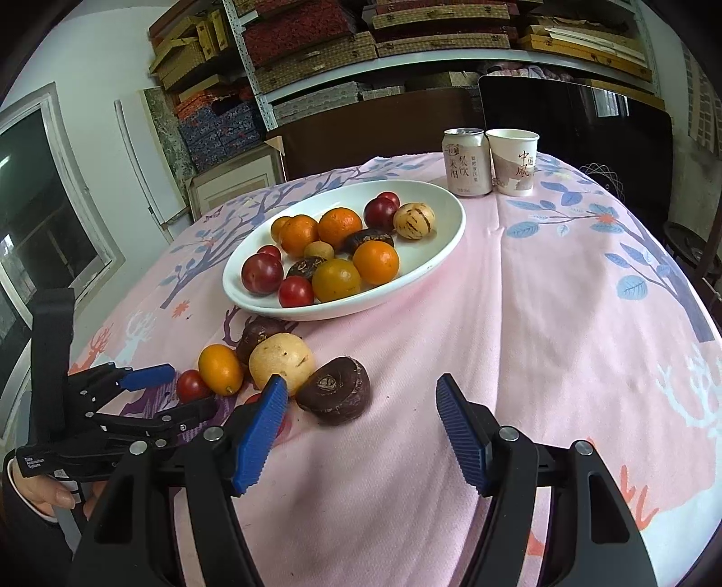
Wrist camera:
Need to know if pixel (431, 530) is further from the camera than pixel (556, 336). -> no
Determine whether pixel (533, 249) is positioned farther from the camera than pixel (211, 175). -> no
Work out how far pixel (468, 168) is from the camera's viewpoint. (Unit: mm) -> 303 millimetres
